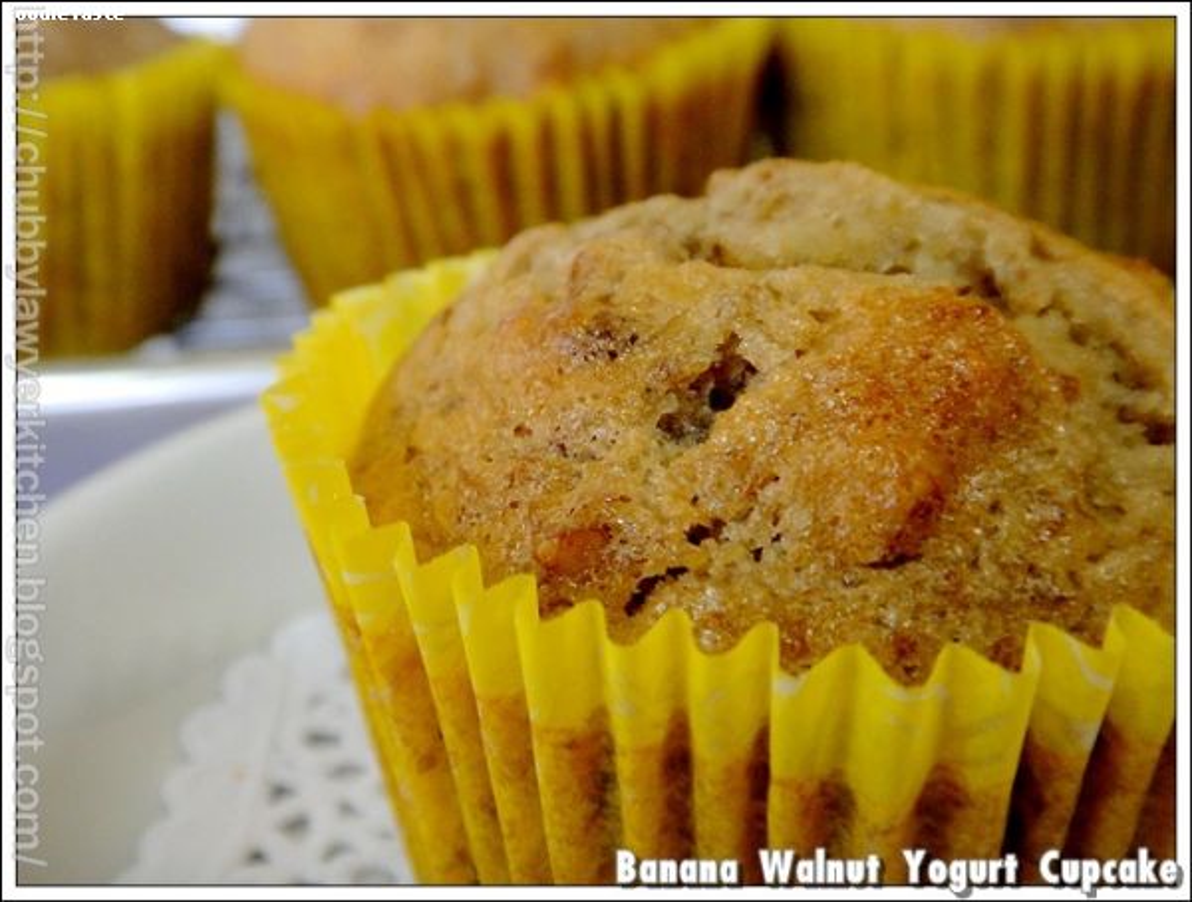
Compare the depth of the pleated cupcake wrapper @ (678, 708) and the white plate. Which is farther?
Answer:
the white plate
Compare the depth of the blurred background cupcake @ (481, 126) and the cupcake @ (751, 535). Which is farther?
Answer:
the blurred background cupcake
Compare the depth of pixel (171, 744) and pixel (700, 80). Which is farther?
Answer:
pixel (700, 80)
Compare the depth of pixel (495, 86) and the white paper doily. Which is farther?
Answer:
pixel (495, 86)
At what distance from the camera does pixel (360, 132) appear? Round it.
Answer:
approx. 27 centimeters
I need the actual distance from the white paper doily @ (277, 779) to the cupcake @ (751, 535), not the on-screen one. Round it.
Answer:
approx. 6 centimeters
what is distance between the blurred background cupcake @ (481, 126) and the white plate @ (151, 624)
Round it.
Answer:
approx. 8 centimeters
